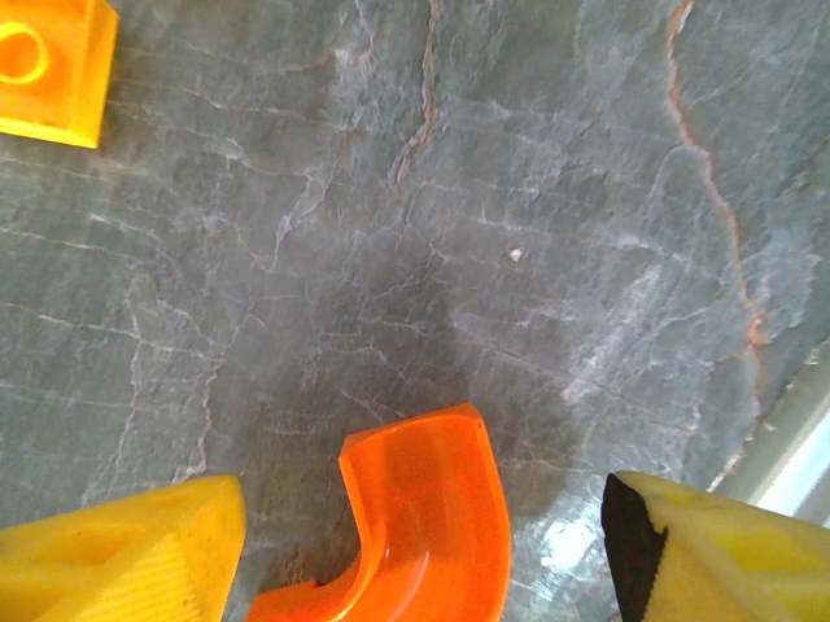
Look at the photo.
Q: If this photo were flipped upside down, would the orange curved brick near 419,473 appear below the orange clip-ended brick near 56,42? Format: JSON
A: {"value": "no"}
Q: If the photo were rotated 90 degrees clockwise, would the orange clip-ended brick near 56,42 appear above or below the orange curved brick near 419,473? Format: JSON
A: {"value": "above"}
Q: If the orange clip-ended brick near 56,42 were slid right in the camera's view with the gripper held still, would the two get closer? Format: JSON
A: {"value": "yes"}
